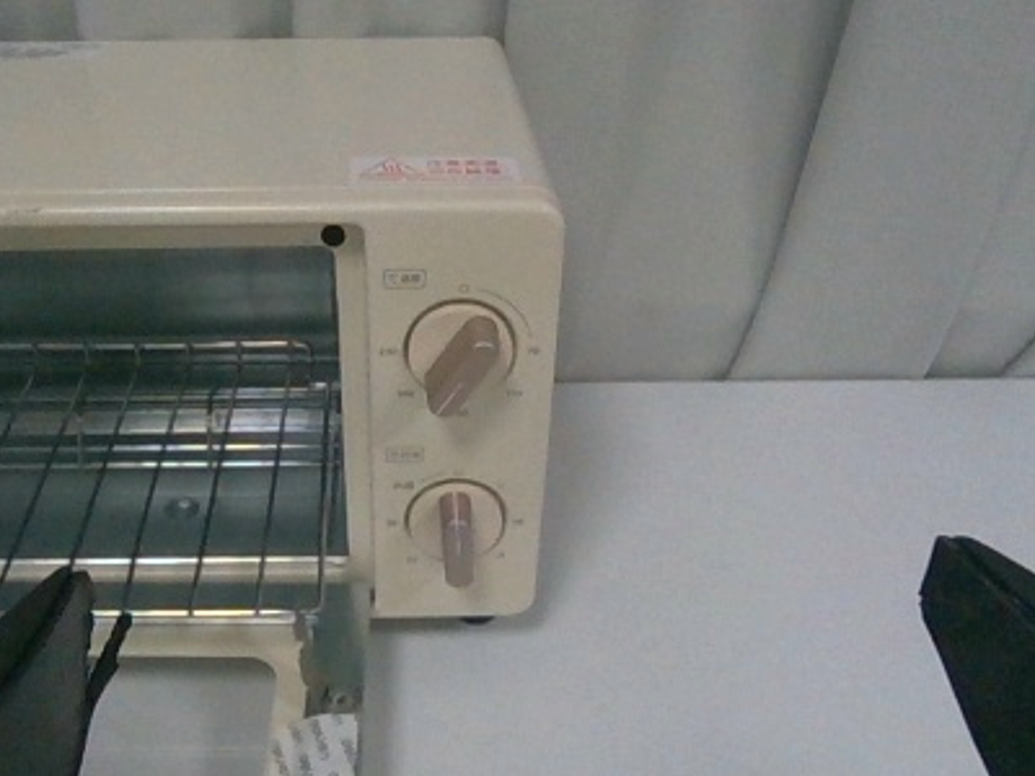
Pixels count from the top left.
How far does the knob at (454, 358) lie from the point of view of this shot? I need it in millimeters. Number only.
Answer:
333
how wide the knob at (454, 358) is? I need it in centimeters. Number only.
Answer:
3.4
